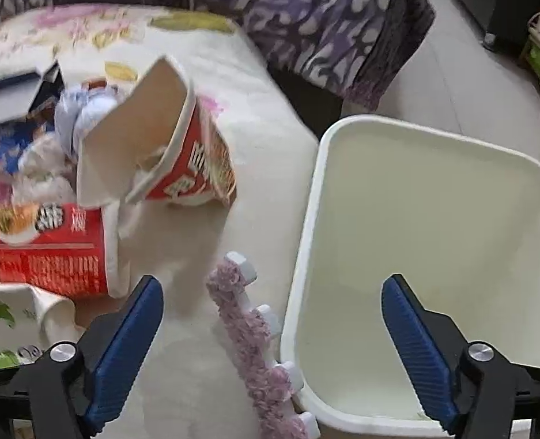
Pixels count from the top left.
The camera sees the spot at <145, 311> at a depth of 10.0 centimetres.
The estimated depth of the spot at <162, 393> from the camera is 15.7 centimetres.
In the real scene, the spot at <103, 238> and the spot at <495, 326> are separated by 35.0 centimetres, point to point.
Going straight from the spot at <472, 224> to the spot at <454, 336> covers 27.2 centimetres.
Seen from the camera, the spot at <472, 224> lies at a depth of 30.7 centimetres.
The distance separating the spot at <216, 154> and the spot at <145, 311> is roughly 12.3 centimetres.
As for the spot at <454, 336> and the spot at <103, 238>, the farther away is the spot at <103, 238>.
